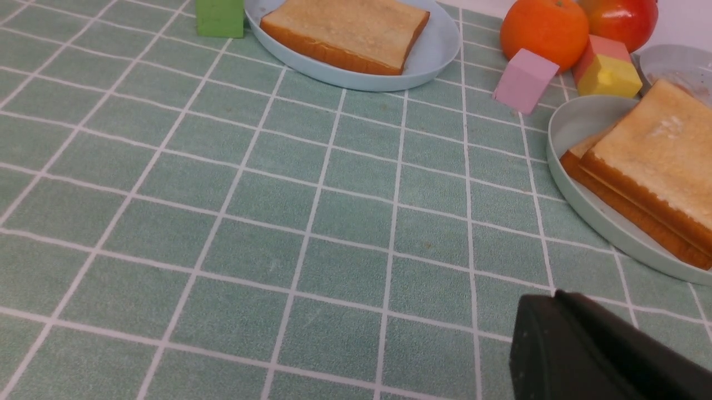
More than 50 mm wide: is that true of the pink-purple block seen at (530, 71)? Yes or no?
no
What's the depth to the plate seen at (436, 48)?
~437 mm
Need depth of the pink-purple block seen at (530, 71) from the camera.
~391 mm
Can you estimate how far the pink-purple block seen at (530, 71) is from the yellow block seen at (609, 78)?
~74 mm
